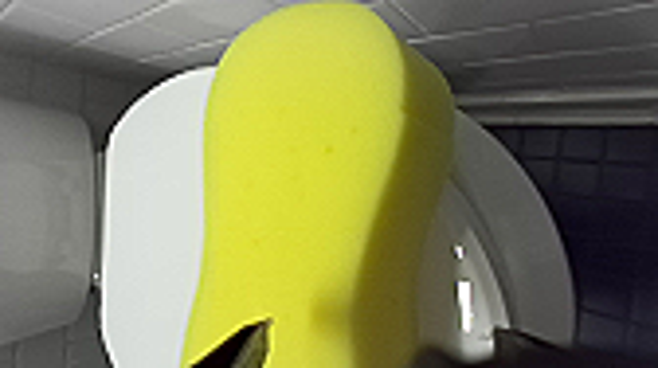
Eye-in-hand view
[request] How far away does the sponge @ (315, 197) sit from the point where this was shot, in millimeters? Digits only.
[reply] 136
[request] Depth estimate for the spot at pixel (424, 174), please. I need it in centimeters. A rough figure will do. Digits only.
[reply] 14
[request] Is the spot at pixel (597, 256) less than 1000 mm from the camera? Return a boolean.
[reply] True
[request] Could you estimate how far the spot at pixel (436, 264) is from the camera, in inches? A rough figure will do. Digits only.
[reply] 7
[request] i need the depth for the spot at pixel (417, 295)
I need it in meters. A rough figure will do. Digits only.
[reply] 0.16
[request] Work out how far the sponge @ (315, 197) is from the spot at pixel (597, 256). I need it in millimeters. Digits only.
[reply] 530
